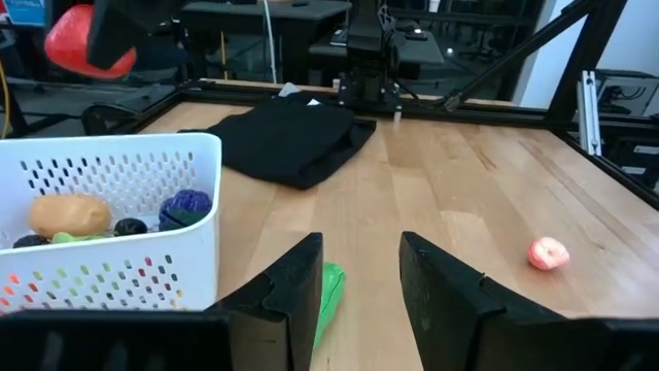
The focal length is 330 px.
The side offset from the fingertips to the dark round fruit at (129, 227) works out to 183 millimetres left.
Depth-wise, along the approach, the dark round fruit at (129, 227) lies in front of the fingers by 156 millimetres.
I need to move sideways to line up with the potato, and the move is 227 millimetres left.
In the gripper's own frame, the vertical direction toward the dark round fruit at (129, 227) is down.
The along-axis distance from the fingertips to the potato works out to 155 millimetres.
